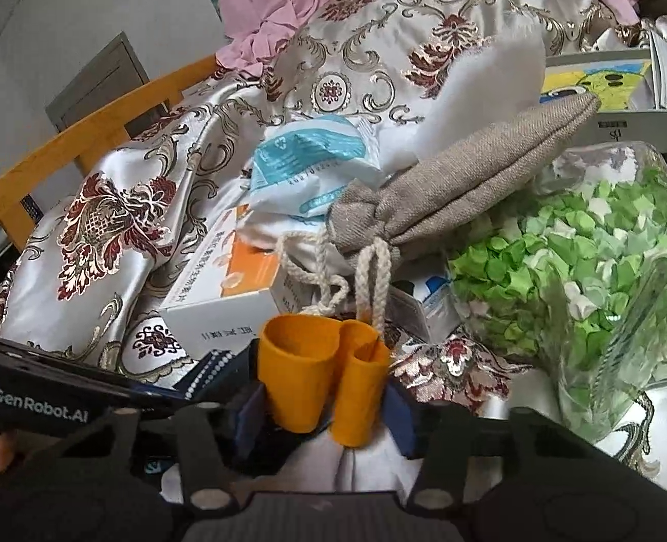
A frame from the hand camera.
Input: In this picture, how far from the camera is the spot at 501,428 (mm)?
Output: About 79 mm
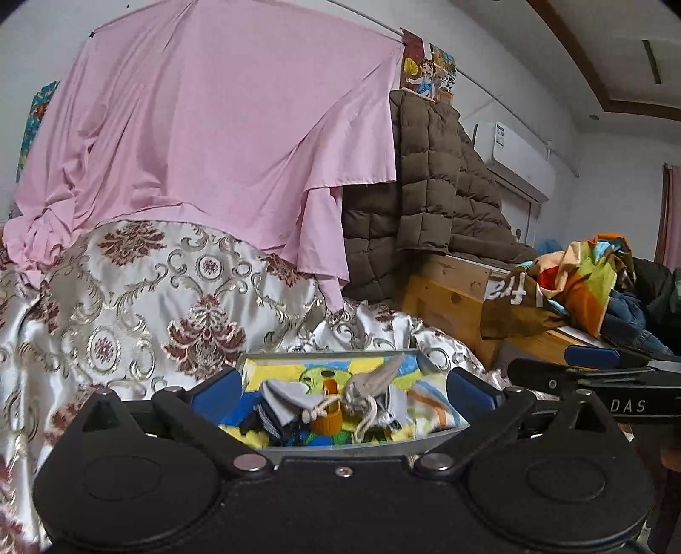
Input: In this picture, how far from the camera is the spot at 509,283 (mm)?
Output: About 590 mm
